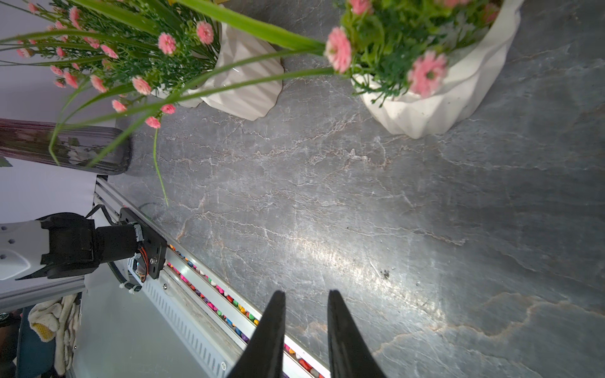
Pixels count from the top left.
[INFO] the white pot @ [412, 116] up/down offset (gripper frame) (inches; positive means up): 2.6
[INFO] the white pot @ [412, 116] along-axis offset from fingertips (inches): 2.7
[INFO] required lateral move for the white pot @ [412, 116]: right
